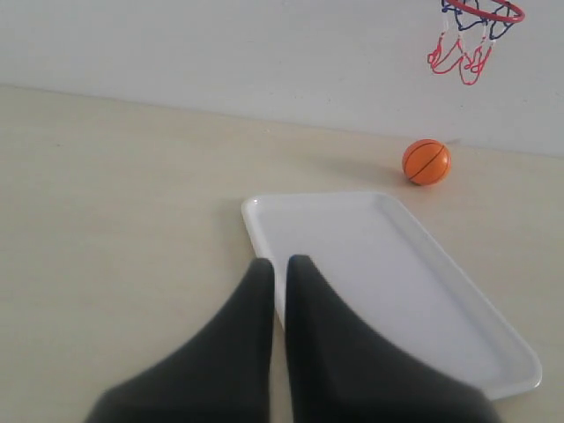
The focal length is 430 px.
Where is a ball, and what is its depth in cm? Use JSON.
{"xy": [426, 163], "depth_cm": 54.2}
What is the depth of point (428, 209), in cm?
52.5
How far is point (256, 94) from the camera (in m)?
0.649
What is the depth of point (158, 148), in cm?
55.4
